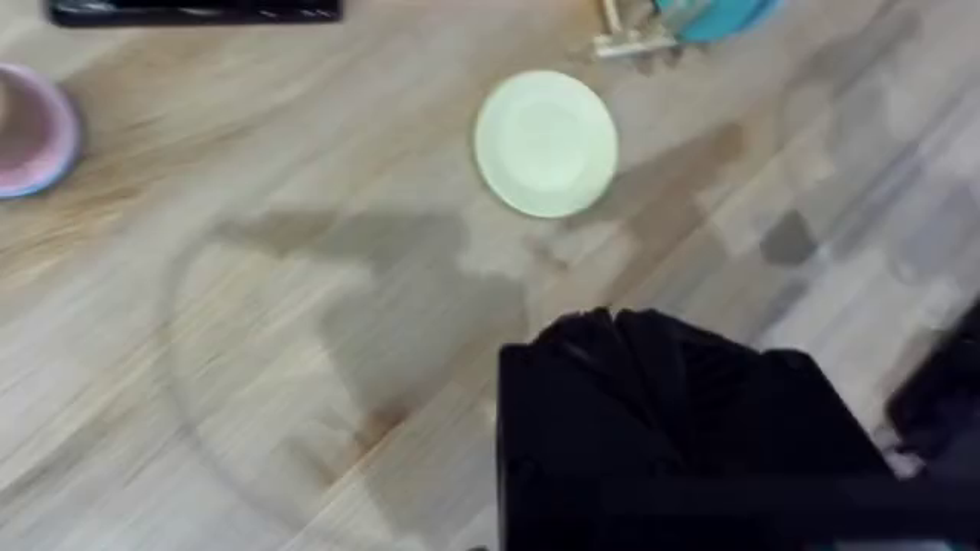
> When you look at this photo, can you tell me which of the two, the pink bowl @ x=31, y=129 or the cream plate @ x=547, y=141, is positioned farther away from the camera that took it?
the cream plate
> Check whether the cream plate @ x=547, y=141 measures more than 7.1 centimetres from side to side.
yes
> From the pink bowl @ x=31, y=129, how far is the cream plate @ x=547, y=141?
33.8 centimetres
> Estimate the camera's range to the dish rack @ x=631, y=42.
44.3 centimetres
